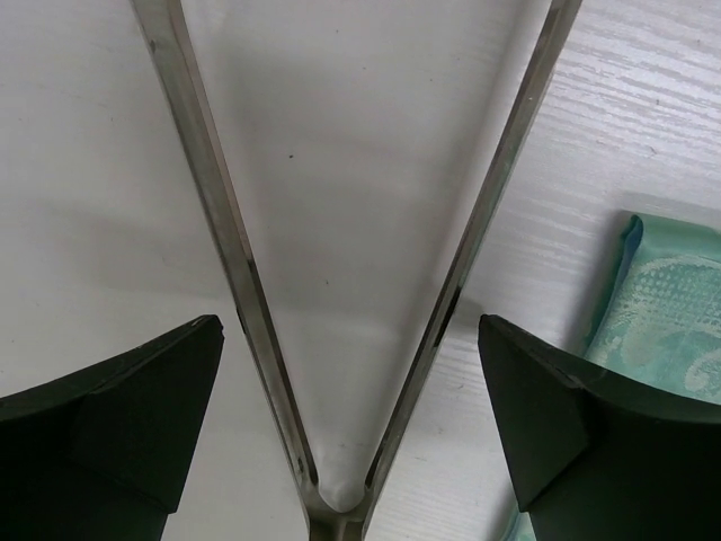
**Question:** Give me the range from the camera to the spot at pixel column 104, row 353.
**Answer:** 17.9 cm

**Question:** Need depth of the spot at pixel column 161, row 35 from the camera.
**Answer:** 13.5 cm

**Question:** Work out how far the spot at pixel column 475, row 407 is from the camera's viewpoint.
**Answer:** 16.3 cm

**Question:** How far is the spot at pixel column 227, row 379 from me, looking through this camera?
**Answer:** 17.5 cm

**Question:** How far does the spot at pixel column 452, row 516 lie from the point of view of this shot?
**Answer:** 18.2 cm

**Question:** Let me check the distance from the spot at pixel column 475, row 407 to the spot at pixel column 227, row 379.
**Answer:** 9.7 cm

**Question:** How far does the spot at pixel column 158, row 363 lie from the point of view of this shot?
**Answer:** 10.9 cm

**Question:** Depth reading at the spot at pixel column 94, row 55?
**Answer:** 14.0 cm

